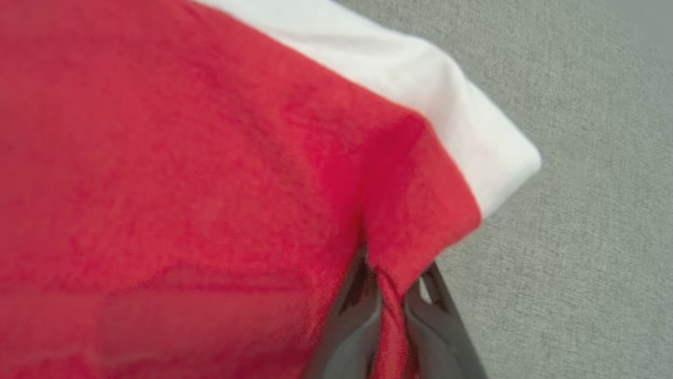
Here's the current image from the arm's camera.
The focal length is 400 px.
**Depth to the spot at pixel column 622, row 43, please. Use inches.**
9.0 in

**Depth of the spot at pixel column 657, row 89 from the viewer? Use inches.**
8.9 in

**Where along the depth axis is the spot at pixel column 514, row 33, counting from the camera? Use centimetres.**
19.7 cm

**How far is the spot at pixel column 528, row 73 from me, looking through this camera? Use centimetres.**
19.2 cm

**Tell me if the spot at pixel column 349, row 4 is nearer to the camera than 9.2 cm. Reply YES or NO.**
NO

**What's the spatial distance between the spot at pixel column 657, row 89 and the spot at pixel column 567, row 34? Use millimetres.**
72 mm

